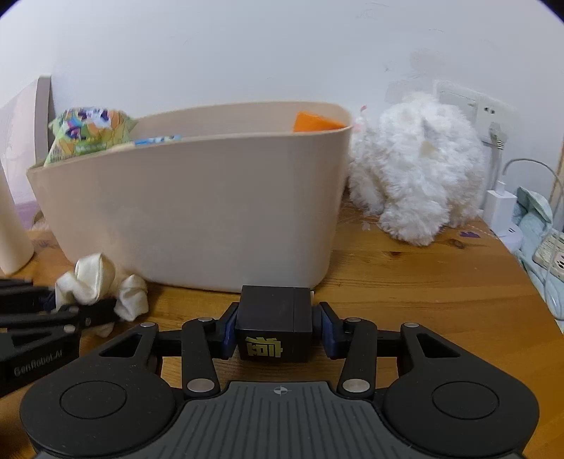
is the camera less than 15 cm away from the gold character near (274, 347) Yes.
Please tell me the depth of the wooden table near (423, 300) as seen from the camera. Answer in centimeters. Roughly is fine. 18 cm.
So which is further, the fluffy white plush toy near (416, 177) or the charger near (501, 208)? The charger.
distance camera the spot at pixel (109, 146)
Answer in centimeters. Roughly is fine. 20 cm.
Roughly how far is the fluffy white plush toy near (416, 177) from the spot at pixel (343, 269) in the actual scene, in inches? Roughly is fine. 4 in.
